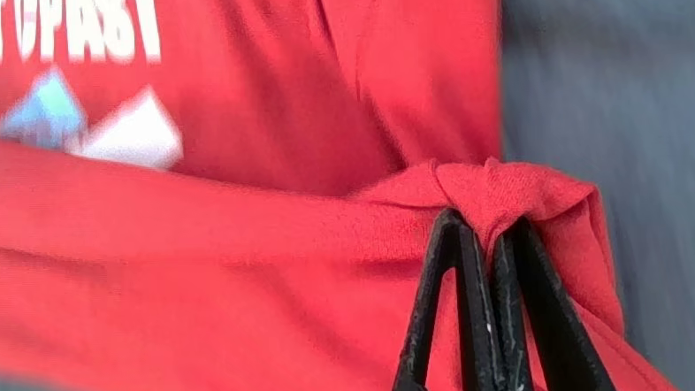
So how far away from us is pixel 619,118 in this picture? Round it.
Around 0.15m.
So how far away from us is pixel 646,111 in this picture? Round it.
Around 0.14m.
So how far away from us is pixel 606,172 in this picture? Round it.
Around 0.15m.
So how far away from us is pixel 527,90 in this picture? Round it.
Around 0.16m.
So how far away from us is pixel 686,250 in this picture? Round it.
Around 0.14m.
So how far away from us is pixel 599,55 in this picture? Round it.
Around 0.15m.
